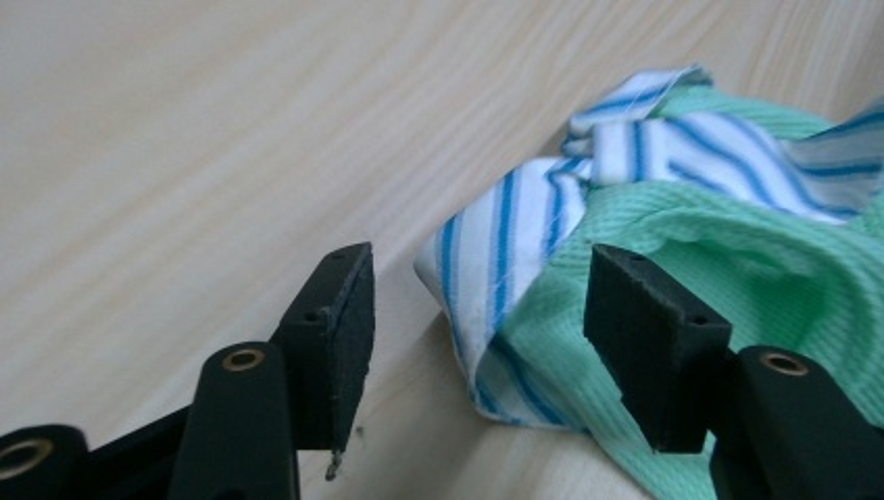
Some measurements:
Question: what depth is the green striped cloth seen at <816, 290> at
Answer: 12.8 cm.

